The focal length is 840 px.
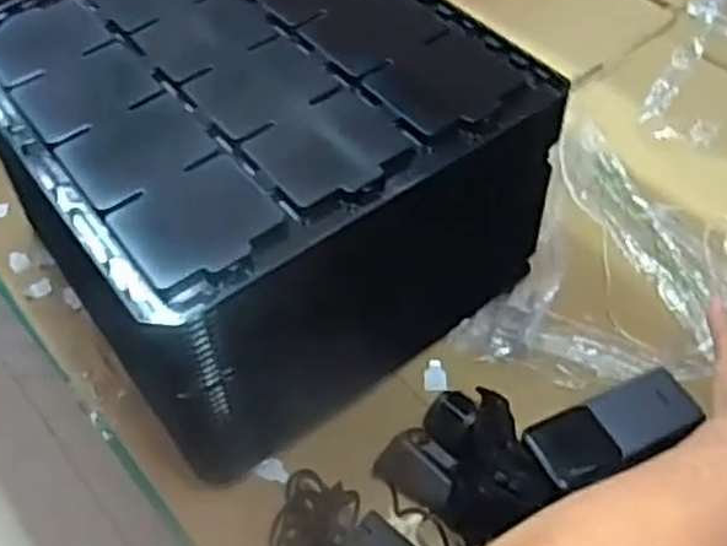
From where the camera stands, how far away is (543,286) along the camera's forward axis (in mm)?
733

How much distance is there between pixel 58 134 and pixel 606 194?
1.641 ft

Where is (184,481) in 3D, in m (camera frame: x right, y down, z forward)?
(-0.142, 0.165, 0.661)

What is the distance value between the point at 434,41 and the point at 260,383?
290 millimetres

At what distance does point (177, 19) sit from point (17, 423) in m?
1.099

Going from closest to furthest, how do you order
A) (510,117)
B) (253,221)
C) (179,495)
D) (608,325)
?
(253,221) → (510,117) → (179,495) → (608,325)

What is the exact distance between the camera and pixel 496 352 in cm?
70.7

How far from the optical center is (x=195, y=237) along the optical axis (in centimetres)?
52.0

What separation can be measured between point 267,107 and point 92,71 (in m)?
0.144

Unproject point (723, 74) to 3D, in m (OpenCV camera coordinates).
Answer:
(0.378, -0.211, 0.906)

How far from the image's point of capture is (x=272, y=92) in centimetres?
59.8

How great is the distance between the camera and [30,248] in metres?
0.813

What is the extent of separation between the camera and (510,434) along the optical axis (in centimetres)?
64.0

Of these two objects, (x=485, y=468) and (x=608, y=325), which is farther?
(x=608, y=325)

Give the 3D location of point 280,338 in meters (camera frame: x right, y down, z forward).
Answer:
(-0.054, 0.042, 0.542)

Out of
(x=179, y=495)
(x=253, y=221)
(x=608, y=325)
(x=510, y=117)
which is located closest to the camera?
(x=253, y=221)

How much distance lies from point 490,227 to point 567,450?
0.172 metres

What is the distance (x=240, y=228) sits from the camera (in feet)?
1.712

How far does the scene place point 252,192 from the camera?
0.538m

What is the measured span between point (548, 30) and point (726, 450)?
0.696 meters

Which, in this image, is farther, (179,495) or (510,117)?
(179,495)

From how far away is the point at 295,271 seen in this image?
52.6cm
